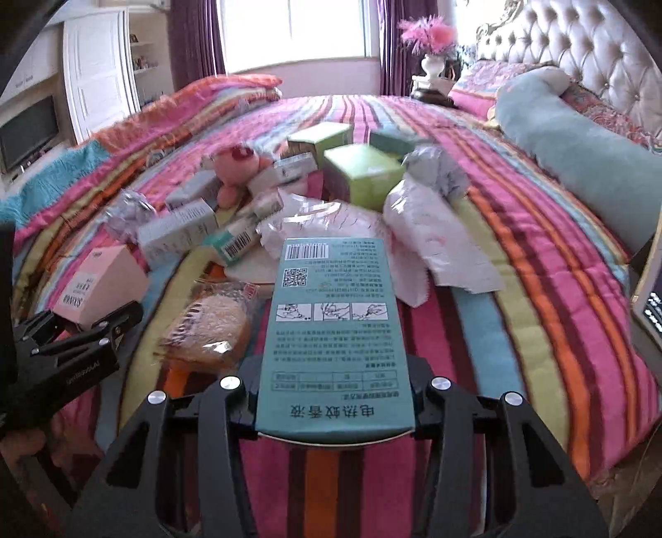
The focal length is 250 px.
Prompt: how wide the long teal box is?
A: 48mm B: 23mm C: 205mm D: 99mm
Response: A: 48mm

Prompt: How far away does the long teal box sit from the point where this was shot?
A: 179mm B: 40mm C: 379mm D: 84mm
Response: D: 84mm

